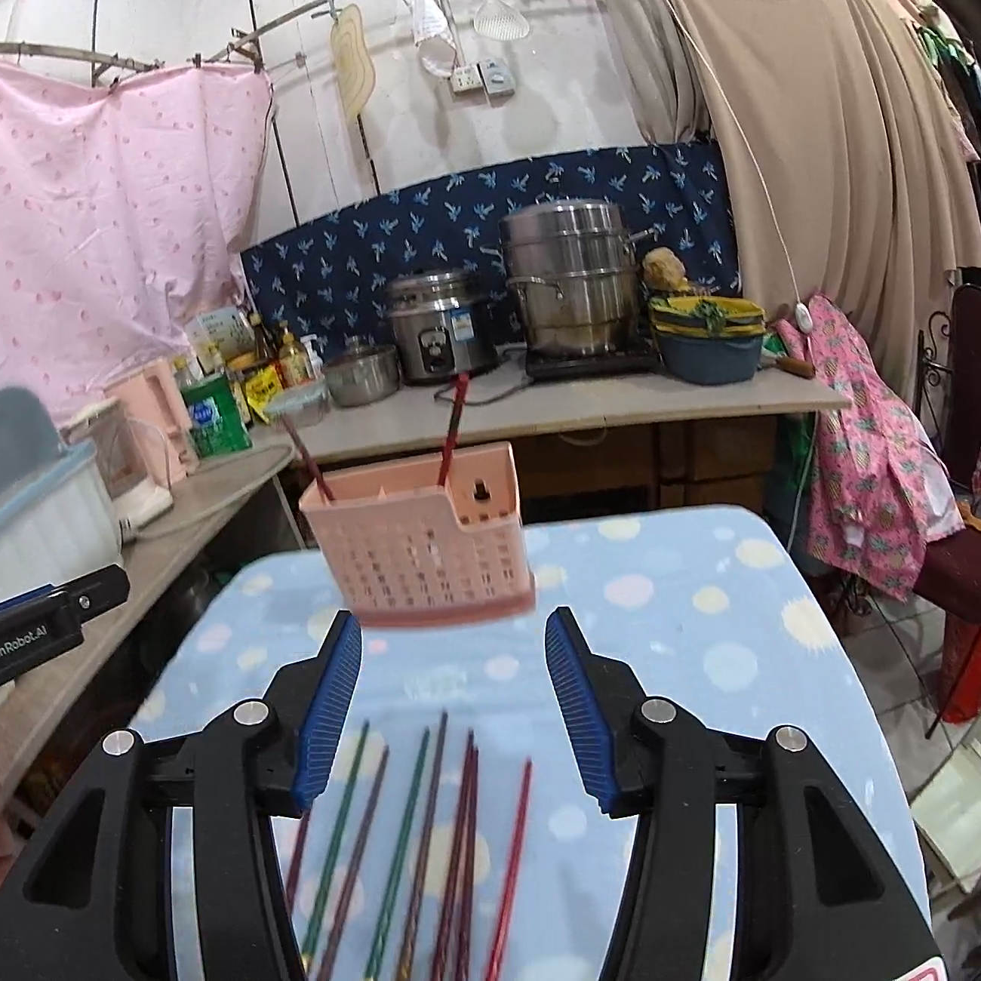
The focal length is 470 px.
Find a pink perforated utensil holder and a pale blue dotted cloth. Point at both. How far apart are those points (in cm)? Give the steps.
Pink perforated utensil holder: pixel (413, 553), depth ~ 40.3 cm
Pale blue dotted cloth: pixel (695, 598), depth ~ 38.4 cm
Gap in the image plane ~ 26.0 cm
Depth gap = 40.3 - 38.4 = 1.9 cm
Straight-line distance = sqrt(gap in the image plane**2 + depth gap**2) = sqrt(26.0**2 + 1.9**2) = 26.1 cm
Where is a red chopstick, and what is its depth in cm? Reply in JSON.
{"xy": [523, 805], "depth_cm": 26.1}
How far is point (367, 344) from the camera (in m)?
1.066
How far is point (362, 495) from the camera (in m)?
0.445
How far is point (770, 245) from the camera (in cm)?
82.7
